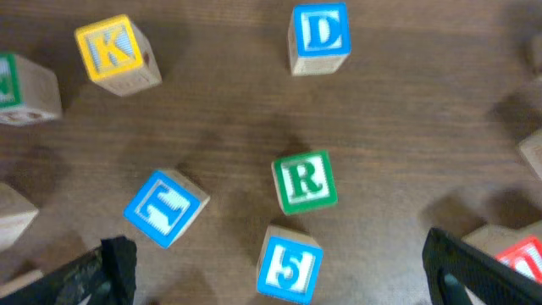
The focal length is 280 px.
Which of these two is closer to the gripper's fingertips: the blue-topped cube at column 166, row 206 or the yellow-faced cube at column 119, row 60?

The blue-topped cube.

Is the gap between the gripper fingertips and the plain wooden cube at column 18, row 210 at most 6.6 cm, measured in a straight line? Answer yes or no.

No.

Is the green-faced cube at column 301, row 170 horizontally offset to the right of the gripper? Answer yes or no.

Yes.

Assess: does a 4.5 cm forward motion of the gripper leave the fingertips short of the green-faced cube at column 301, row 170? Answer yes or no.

Yes.

